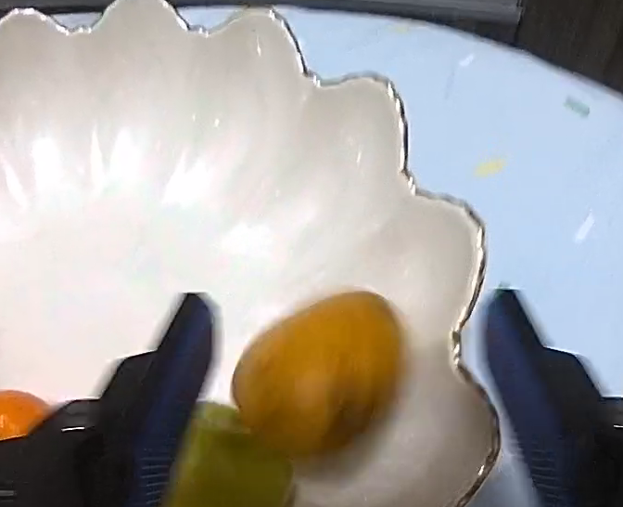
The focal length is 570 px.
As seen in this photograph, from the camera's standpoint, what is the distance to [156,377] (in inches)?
3.73

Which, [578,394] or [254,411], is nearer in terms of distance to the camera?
[578,394]

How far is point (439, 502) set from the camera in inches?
5.28

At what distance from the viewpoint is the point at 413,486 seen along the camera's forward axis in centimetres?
14.7

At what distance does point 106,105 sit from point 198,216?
0.220ft

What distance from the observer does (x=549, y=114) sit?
267mm

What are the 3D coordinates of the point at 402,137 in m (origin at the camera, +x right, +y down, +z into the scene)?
(0.031, -0.039, 0.189)

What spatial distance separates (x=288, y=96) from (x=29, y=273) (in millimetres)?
138

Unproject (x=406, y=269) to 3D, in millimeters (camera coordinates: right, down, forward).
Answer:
(30, 6, 182)

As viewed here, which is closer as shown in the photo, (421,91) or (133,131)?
(133,131)

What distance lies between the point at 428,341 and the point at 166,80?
0.510 ft

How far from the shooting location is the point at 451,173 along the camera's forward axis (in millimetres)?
259

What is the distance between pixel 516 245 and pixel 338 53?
0.145 m

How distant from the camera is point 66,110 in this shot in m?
0.241

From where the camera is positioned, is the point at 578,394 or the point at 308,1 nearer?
the point at 578,394

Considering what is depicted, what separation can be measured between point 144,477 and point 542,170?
230mm

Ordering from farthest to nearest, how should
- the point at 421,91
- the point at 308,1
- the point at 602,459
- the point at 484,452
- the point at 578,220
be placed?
the point at 308,1 → the point at 421,91 → the point at 578,220 → the point at 484,452 → the point at 602,459

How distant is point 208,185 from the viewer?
0.241 metres

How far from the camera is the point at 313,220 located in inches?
8.55

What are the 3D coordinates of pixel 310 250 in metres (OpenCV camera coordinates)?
(-0.001, -0.001, 0.219)

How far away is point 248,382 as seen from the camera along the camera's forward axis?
0.535ft

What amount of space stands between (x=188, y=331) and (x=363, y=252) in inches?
3.95

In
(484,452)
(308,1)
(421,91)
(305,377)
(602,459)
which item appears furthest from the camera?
(308,1)
